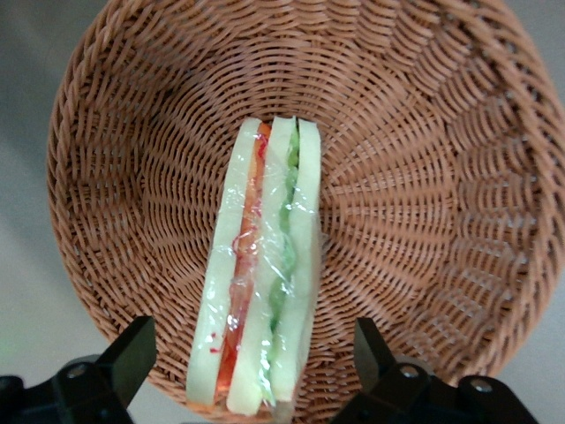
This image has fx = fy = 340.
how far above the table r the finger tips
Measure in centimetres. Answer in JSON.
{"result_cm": 9}

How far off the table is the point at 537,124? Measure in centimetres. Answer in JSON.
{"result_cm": 6}

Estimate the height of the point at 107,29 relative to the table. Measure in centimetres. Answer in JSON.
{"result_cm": 6}

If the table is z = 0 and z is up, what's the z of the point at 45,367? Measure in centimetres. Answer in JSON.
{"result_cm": 0}

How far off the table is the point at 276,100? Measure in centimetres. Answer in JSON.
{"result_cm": 2}

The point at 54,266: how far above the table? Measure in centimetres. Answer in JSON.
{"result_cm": 0}

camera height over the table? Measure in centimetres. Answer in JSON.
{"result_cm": 23}

